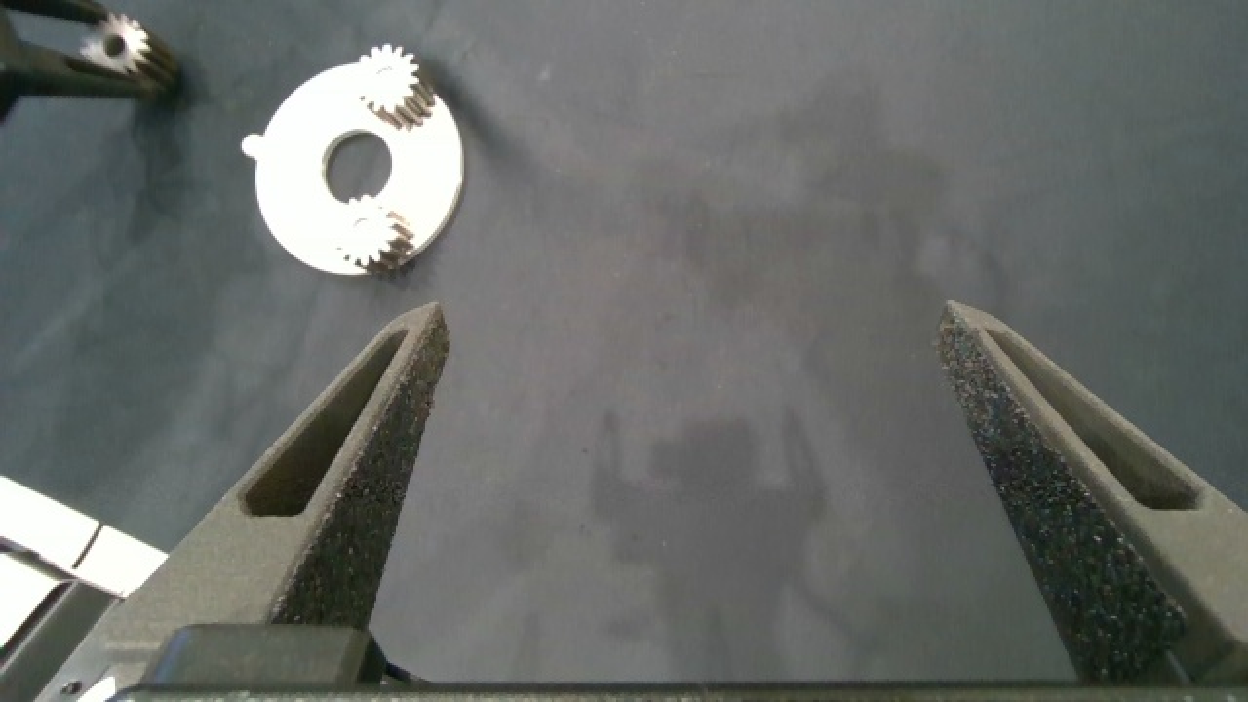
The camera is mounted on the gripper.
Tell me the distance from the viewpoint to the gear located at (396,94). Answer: 376 millimetres
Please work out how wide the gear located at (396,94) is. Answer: 36 millimetres
